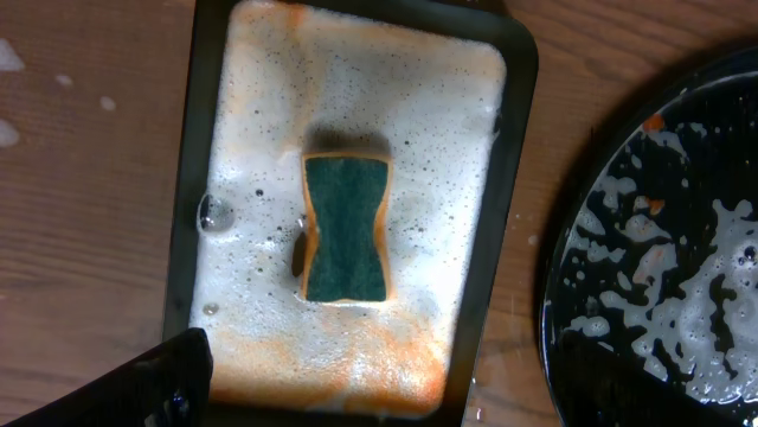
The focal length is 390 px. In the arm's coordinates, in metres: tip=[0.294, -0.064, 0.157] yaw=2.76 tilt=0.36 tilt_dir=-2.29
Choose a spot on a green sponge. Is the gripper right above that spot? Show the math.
Green sponge: pixel (345, 229)
Going straight down, the gripper lands at: (352, 245)
Offset right in the picture ≈ -0.004 m
Offset up in the picture ≈ 0.010 m
Picture right, in the arm's axes = (cos(yaw), sin(yaw)) = (cos(2.76), sin(2.76)) = (-0.928, 0.372)
Picture up, in the arm's axes = (-sin(yaw), cos(yaw)) = (-0.372, -0.928)
Move = offset right × picture right + offset up × picture up = -0.004 × (-0.928, 0.372) + 0.010 × (-0.372, -0.928) = (0.000, -0.011) m
New position = tip + move = (0.294, -0.064) + (0.000, -0.011) = (0.294, -0.075) m
Distance to move = √(0.000² + (-0.011)²) = 0.011 m
Lined up (within 0.02 m)? 0.011 < 0.02, so yes
